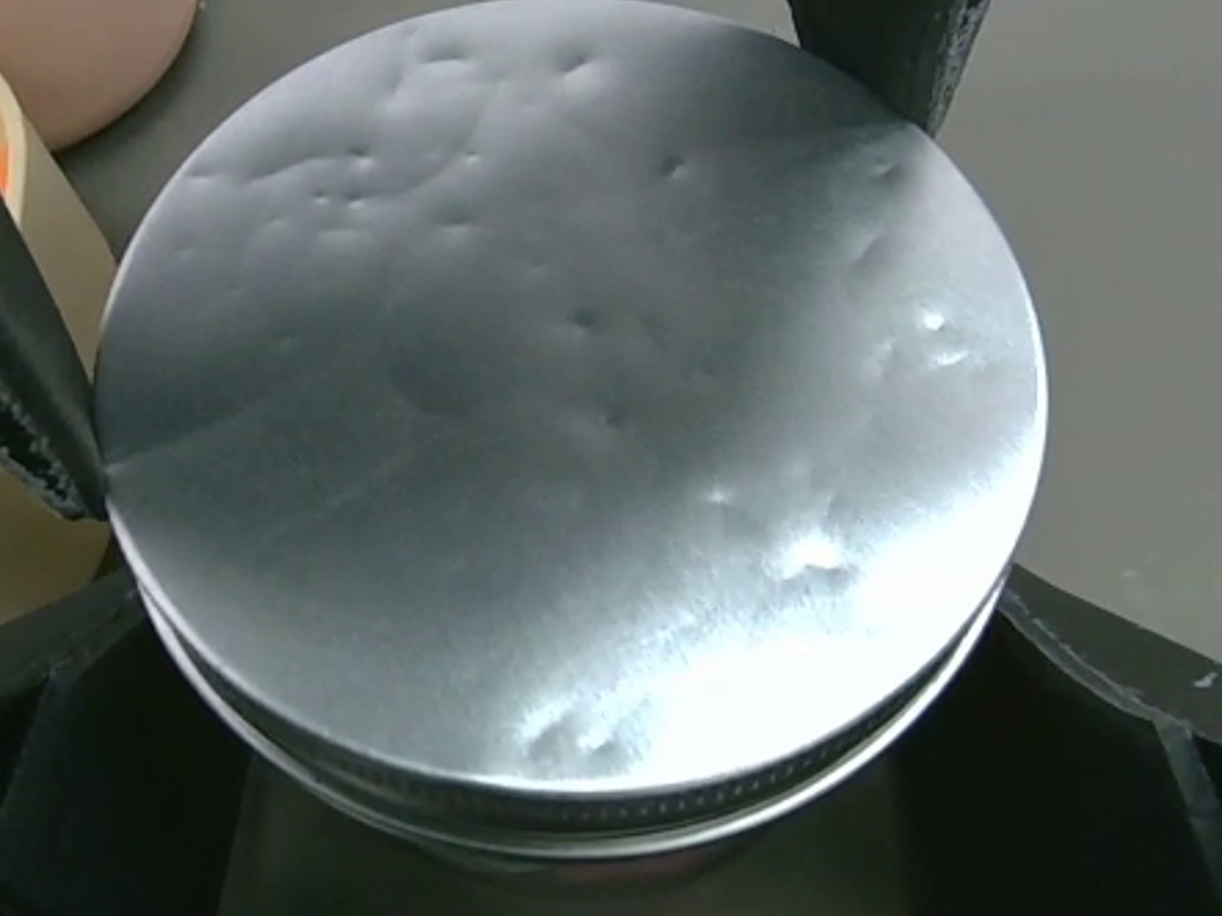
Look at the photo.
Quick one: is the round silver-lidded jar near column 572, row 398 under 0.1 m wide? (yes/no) Yes.
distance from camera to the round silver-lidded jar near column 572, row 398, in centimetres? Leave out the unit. 8.6
